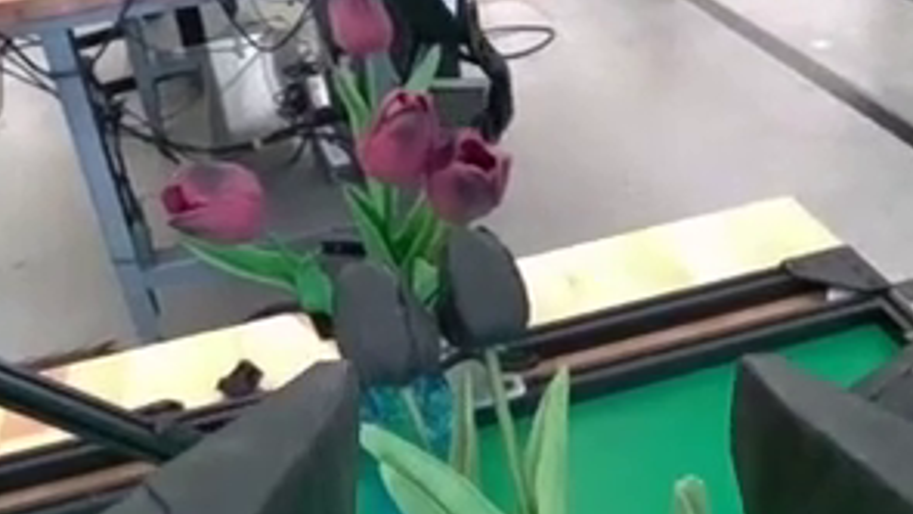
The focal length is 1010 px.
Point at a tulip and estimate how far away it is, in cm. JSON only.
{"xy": [388, 332], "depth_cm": 35.0}
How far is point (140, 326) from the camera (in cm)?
214.3
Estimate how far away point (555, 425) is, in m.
0.361
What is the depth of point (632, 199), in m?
2.509
